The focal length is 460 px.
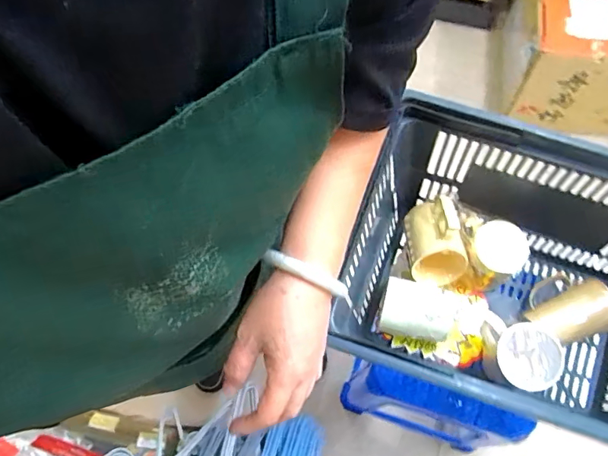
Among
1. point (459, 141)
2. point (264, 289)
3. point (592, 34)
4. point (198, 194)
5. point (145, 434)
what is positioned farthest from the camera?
point (592, 34)

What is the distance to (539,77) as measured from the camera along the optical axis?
1.187 meters

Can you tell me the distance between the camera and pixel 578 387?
63.6 cm

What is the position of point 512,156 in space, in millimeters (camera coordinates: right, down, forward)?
(266, -89, 577)

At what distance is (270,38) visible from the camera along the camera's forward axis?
0.194 metres

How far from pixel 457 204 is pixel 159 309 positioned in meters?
0.500

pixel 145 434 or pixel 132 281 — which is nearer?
pixel 132 281

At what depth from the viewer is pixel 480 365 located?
66.4 centimetres

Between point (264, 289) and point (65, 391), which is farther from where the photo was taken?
point (264, 289)

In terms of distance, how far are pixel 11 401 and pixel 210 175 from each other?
148mm

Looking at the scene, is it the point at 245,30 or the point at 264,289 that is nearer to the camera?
the point at 245,30

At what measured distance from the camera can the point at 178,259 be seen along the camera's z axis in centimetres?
22.3

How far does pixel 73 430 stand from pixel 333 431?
55.7 cm

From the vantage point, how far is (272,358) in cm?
32.6

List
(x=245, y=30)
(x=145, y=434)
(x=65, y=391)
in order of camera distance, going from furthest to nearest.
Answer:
(x=145, y=434), (x=65, y=391), (x=245, y=30)

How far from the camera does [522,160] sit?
1.877 feet

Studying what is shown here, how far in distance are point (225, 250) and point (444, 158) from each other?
1.484 ft

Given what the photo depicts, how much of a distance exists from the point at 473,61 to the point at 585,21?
13.44 inches

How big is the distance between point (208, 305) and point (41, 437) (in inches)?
32.41

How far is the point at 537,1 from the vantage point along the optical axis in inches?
44.31

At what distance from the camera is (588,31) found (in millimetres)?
1090

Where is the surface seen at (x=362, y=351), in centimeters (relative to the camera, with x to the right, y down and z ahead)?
(6.5, 13.6, 48.7)

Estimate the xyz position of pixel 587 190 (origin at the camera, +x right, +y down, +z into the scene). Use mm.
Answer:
(363, -48, 566)
